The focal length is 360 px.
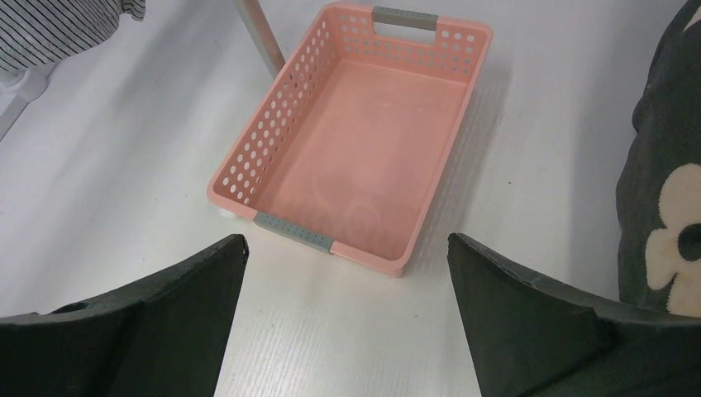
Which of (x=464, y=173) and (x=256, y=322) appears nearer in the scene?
(x=256, y=322)

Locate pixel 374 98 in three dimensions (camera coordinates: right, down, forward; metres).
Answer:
(0.034, -0.135, 0.473)

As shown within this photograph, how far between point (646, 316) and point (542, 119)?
40.9 centimetres

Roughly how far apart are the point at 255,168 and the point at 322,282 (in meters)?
0.148

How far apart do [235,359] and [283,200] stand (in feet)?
0.583

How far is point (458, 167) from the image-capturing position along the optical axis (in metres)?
0.410

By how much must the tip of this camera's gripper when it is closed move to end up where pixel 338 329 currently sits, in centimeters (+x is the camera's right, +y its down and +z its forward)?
(-0.8, 11.2, 20.5)

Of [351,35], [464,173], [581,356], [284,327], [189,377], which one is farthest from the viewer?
[351,35]

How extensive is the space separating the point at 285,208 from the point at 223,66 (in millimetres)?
278

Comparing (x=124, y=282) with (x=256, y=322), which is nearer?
(x=256, y=322)

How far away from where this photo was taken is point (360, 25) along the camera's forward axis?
1.477ft

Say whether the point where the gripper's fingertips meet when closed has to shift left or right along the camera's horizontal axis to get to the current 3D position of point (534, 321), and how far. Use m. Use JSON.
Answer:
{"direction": "right", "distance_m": 0.044}

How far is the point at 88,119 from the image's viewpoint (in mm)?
548

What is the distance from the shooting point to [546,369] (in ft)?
0.248

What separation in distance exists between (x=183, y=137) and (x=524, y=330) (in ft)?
1.677

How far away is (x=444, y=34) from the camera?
1.365ft

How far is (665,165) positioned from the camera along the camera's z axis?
0.771 ft

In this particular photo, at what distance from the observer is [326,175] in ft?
1.416

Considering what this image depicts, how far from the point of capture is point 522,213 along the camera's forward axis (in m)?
0.374

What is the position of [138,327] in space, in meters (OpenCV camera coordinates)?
(-0.044, 0.027, 0.075)

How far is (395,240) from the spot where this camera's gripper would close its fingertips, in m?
0.241

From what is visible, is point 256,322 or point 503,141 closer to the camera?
point 256,322

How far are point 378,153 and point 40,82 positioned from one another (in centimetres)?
59.0

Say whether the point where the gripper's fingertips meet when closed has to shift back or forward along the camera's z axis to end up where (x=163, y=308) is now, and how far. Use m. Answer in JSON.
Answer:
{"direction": "back", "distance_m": 0.065}

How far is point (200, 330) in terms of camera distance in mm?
105

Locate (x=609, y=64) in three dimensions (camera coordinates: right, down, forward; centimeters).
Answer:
(32.3, -16.7, 43.8)

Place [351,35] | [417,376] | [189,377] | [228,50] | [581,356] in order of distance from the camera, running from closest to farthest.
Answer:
[581,356], [189,377], [417,376], [351,35], [228,50]
